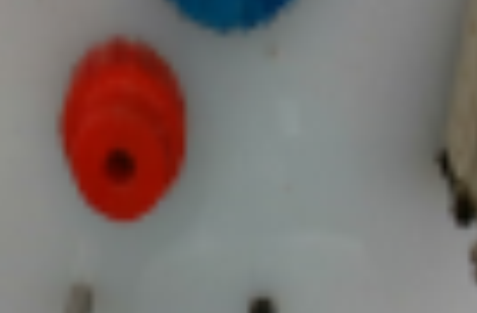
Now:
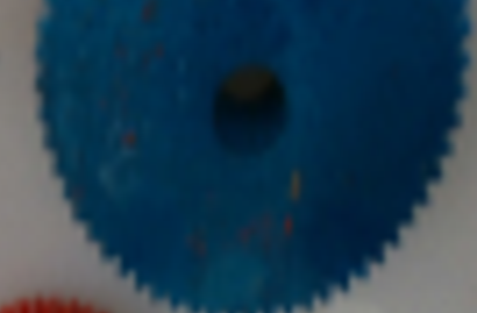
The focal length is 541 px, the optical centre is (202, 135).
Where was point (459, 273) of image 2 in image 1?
out of view
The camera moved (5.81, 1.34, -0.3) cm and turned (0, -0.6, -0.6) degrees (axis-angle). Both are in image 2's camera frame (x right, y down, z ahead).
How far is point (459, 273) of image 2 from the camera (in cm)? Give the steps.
Same point in image 1: out of view, so can't triangulate
Depth ≈ 28.0 cm
